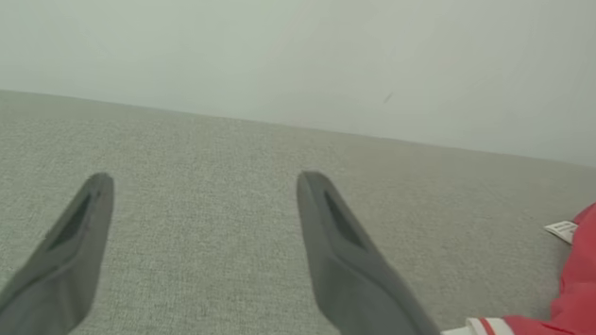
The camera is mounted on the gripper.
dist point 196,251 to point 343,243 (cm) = 19.6
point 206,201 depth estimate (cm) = 31.6
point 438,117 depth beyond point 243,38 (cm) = 10.9
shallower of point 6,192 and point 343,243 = point 343,243
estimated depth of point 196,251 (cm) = 27.2
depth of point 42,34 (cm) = 53.6
